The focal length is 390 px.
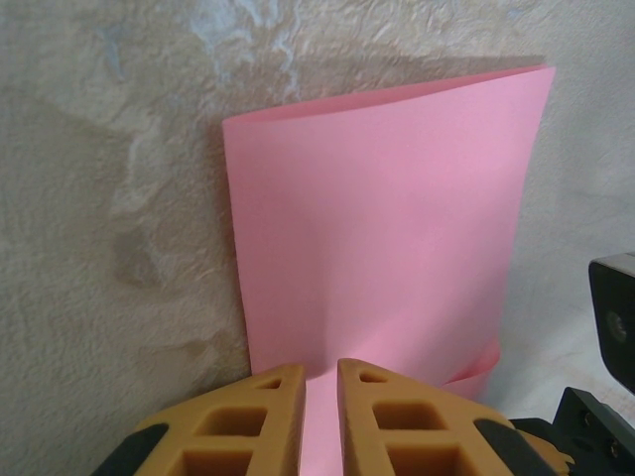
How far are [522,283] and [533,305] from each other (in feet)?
0.07

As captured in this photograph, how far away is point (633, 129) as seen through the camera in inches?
6.19

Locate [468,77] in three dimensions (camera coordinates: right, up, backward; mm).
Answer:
(37, 37, -91)

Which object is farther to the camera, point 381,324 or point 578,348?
point 578,348

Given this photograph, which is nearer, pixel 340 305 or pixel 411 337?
pixel 340 305

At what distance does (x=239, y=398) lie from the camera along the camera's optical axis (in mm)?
73

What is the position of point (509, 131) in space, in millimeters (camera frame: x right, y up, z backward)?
(54, 29, -106)

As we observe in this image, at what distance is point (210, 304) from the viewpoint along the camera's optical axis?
72 millimetres

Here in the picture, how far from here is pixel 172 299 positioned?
0.221 ft

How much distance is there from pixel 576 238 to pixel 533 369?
0.07 metres

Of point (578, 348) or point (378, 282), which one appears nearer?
point (378, 282)

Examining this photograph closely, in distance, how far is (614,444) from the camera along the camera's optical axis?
0.414 ft

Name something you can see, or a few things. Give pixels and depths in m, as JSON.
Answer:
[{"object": "paper", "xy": [378, 228], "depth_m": 0.090}]

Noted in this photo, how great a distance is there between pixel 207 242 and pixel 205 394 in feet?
0.10

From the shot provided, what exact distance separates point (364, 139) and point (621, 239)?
19.1cm

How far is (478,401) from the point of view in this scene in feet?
0.53

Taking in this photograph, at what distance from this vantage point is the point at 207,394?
74mm

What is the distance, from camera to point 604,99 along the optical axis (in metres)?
0.13
